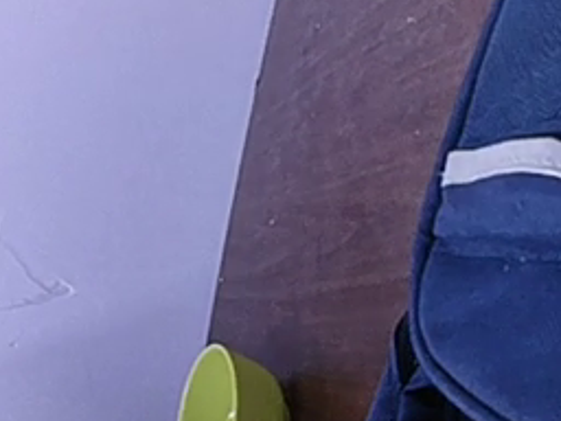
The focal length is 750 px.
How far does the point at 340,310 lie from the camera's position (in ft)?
1.505

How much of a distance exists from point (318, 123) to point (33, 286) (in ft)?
1.036

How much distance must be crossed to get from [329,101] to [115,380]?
0.343 m

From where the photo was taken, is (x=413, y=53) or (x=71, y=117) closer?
(x=413, y=53)

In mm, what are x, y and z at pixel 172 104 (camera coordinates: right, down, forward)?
(-110, -108, 748)

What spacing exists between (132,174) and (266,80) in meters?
0.159

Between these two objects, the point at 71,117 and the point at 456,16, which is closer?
the point at 456,16

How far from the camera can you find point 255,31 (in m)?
0.795

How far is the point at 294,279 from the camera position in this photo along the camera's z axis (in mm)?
531

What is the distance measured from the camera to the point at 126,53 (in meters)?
0.738

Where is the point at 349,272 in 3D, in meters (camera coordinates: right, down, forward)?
(0.043, 0.039, 0.460)

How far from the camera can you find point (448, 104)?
0.402 meters

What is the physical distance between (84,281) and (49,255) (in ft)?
0.139

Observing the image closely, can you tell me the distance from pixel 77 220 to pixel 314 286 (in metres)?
0.298

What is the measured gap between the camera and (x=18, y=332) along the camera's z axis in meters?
0.666

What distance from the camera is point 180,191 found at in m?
0.740

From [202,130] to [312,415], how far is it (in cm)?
37.9

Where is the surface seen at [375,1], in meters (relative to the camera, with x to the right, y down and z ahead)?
(0.068, -0.153, 0.526)

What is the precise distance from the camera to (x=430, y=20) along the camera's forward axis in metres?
0.445

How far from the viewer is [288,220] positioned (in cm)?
56.9
